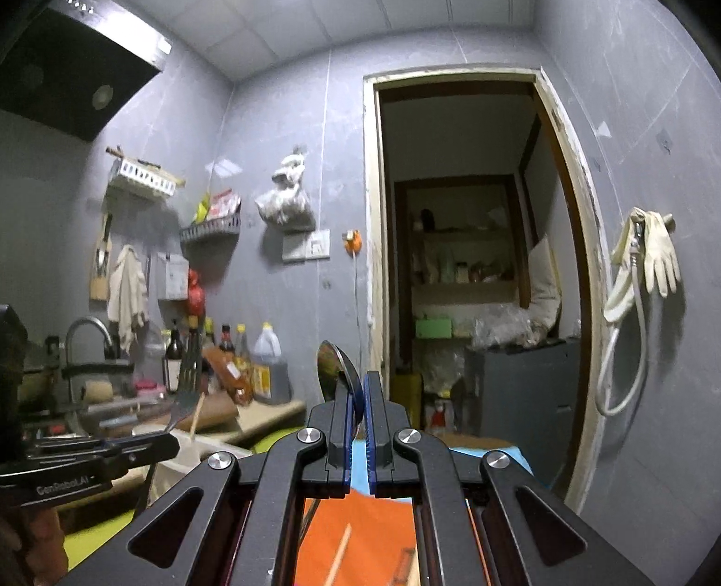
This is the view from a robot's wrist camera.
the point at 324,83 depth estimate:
39.5in
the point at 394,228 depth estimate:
84.3in
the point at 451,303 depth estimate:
80.3in
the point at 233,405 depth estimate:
23.4in
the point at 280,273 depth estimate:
37.2in
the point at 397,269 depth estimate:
81.6in
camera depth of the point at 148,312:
32.8in
